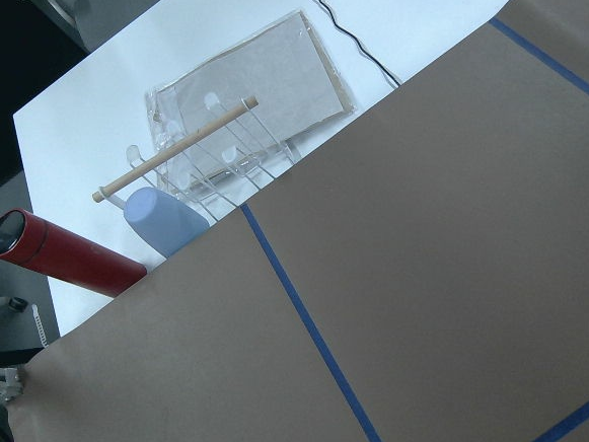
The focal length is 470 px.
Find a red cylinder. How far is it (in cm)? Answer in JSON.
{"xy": [34, 244], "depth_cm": 56.4}
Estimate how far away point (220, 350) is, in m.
0.54
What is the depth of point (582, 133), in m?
0.51
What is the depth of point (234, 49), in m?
0.90
